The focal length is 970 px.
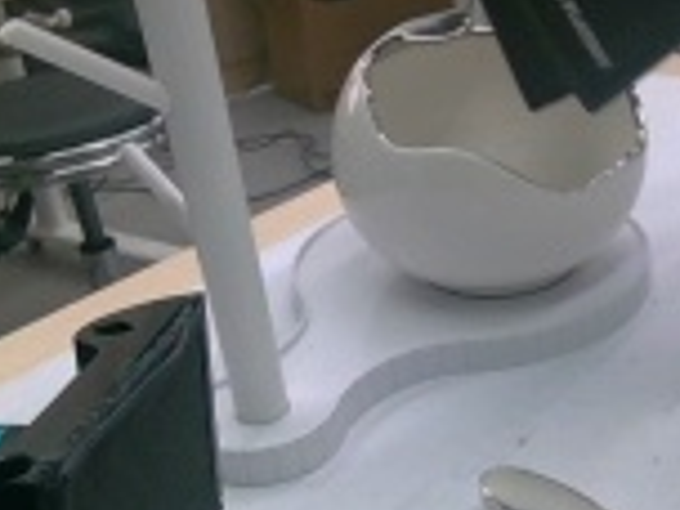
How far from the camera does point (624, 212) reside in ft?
1.30

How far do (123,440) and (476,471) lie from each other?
267 millimetres

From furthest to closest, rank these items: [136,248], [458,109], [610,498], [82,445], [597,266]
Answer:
[136,248], [458,109], [597,266], [610,498], [82,445]

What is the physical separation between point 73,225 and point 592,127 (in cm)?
178.7

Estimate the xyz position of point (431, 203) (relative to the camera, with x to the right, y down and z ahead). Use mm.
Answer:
(36, -19, 376)

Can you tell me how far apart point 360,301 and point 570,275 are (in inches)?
3.69

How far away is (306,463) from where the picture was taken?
34.6 centimetres

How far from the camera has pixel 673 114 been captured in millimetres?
636

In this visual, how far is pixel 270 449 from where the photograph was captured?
341 millimetres

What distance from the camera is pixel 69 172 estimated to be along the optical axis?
117.9 centimetres

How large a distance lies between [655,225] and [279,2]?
2407 millimetres

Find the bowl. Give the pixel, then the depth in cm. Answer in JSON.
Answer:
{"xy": [485, 185], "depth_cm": 36.5}

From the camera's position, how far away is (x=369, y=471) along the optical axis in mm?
343

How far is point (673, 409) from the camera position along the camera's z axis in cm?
34.9

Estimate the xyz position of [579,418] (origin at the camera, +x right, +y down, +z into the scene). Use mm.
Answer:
(90, 61, 352)

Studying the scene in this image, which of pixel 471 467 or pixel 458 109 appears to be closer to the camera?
pixel 471 467

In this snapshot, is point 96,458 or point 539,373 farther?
point 539,373

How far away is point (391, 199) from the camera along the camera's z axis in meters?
0.38
